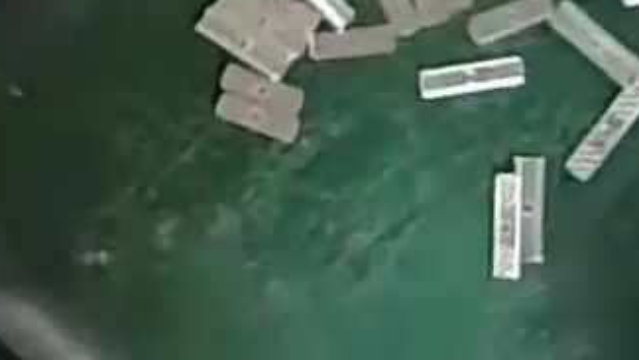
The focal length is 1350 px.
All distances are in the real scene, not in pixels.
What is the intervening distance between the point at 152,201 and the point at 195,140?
23 mm

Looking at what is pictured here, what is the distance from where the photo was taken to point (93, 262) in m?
0.408

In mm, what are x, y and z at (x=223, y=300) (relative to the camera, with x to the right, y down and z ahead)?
(-29, 36, 400)

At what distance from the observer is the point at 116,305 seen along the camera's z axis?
0.406 m

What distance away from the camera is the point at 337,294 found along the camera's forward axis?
0.398m

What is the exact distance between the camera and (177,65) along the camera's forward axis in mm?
409

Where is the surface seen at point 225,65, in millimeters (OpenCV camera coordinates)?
(-28, -34, 408)

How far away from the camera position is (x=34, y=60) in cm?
41.2

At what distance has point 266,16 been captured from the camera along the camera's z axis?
0.407 metres

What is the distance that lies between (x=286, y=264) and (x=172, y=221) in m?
0.037

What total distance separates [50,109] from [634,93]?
0.174 metres

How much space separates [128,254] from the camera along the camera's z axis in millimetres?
407

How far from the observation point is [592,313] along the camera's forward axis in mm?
395

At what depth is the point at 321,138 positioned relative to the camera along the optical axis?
1.326 ft

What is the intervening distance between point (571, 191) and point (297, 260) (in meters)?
0.082

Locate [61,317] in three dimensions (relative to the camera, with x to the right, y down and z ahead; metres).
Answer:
(-0.079, 0.042, 0.411)

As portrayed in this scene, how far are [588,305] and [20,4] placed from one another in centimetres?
19.3
